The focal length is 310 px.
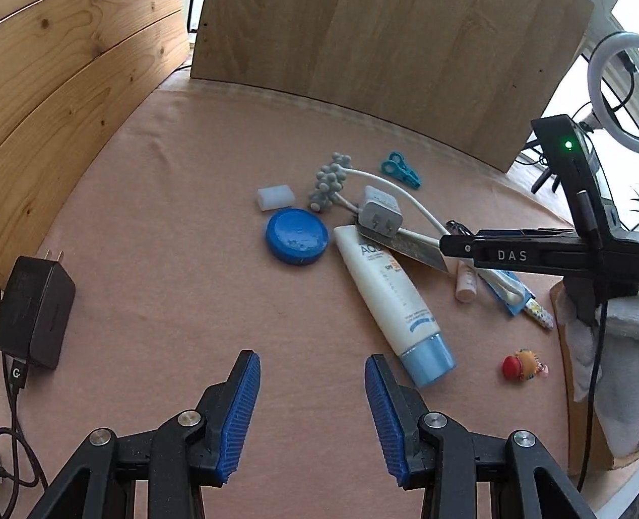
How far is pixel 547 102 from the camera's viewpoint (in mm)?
374

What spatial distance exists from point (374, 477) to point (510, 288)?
214mm

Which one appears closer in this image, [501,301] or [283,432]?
[283,432]

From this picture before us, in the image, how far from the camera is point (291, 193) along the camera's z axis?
26.9 cm

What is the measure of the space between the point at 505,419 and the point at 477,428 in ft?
0.13

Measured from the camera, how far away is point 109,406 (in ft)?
0.48

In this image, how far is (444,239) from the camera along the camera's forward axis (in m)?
0.25

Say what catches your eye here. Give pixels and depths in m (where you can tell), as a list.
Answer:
- red toy [523, 365]: 0.240 m
- black power brick [34, 312]

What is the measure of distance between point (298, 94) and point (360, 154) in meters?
0.14

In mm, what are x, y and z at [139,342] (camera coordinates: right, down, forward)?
(-119, 53, 174)

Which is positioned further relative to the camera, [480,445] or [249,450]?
[249,450]

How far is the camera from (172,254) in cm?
21.6

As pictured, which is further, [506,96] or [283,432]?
[506,96]

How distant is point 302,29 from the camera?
0.33m

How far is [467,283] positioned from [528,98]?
1.231 ft

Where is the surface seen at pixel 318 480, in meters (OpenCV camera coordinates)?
(0.000, 0.139, 0.160)

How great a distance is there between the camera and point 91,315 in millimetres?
171

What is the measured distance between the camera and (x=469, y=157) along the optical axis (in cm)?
46.3
